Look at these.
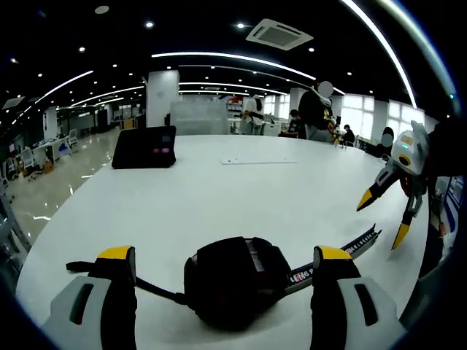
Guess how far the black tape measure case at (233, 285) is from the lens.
0.076 m
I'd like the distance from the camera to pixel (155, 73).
3.638 m
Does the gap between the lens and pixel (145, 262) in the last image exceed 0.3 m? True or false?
false
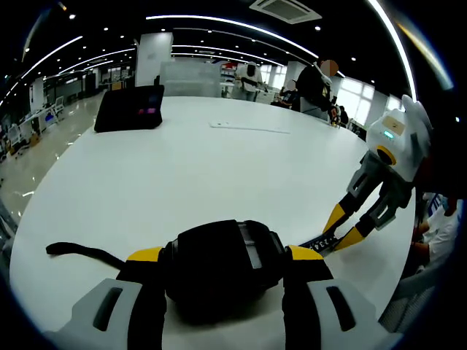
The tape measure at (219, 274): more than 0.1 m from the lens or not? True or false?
false
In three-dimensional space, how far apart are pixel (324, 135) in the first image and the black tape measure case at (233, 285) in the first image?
1.621 m
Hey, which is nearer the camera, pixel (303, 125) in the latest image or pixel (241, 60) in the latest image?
pixel (303, 125) in the latest image
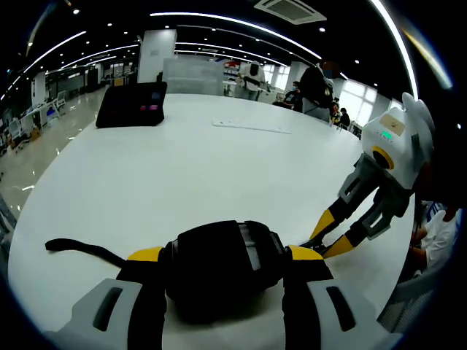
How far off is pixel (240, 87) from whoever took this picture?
2.199 m
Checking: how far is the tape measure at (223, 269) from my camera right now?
0.066 m
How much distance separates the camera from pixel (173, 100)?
0.694 m
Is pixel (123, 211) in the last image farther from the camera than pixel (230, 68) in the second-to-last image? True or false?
false
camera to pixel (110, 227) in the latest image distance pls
0.139 m
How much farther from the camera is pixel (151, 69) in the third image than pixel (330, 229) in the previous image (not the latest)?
3.120 m
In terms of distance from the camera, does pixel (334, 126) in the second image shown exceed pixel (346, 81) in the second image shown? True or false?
false
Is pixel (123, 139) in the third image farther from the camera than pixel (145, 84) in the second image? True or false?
false
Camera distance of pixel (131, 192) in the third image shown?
0.191 m
